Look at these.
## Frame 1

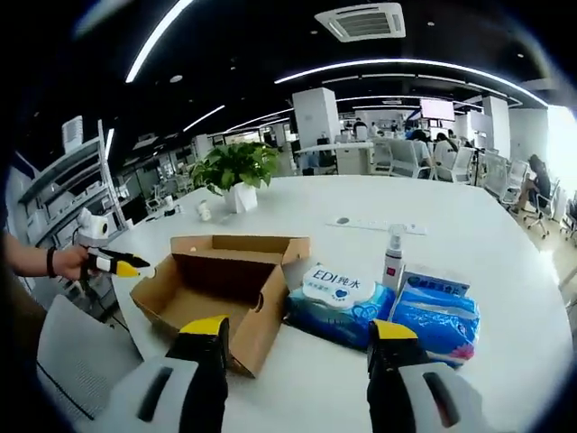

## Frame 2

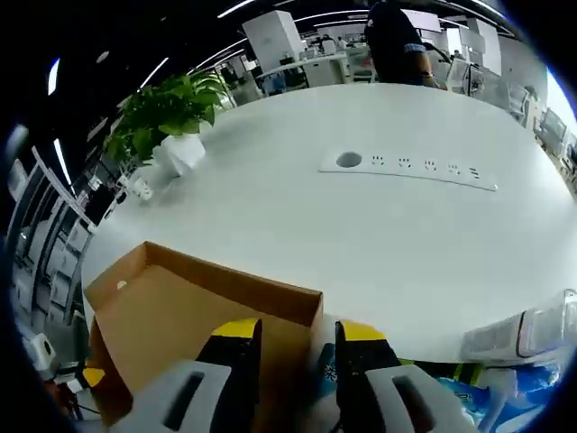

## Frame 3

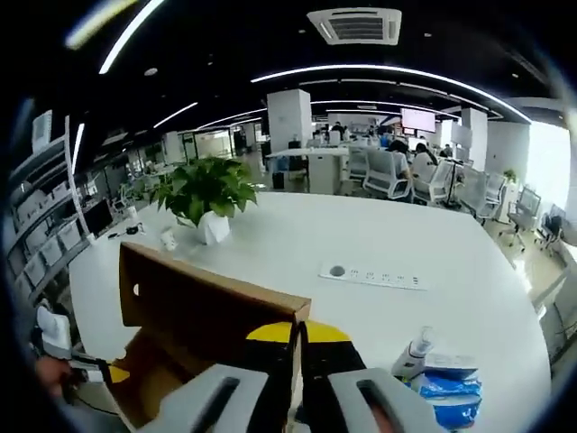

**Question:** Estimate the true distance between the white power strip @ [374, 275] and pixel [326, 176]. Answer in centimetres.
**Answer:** about 283.0 centimeters

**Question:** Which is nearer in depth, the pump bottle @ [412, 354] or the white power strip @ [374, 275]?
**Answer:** the pump bottle

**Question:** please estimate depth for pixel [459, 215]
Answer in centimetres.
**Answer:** about 71.7 centimeters

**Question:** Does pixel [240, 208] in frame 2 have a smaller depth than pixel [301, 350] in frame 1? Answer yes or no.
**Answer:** no

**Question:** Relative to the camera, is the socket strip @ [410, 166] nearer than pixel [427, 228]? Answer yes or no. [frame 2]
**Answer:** no

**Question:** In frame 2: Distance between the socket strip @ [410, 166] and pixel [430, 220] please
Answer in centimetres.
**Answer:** about 10.0 centimeters

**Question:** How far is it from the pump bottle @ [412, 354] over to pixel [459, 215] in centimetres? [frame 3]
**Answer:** about 89.2 centimeters

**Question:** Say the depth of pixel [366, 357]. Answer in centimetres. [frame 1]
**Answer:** about 20.3 centimeters

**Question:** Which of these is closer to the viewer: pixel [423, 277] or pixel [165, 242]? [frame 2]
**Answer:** pixel [423, 277]

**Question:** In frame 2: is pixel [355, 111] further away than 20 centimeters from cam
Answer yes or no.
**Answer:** yes

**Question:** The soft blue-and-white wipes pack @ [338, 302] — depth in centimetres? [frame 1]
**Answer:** about 22.4 centimeters

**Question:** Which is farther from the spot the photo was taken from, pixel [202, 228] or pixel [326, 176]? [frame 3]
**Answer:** pixel [326, 176]

